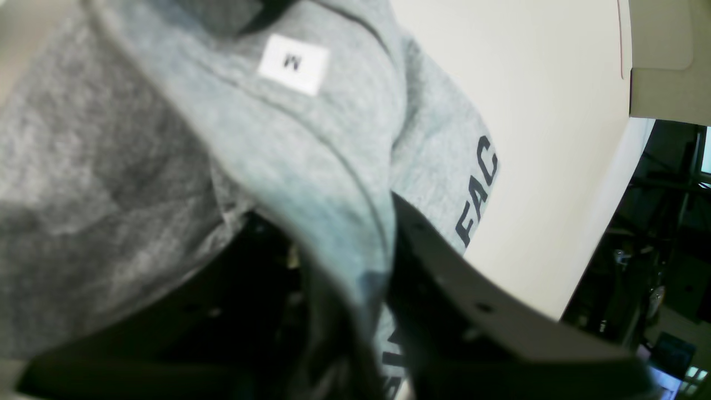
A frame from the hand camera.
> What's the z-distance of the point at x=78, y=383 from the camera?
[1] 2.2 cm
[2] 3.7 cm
[2]
